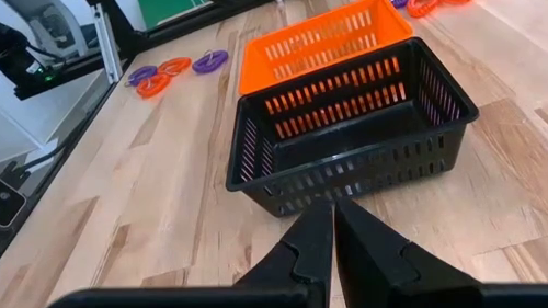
**Question:** What distance is the black bin near column 352, row 132 from the robot's fingertips?
(A) 48 mm
(B) 24 mm
(C) 97 mm
(D) 197 mm
**Answer:** D

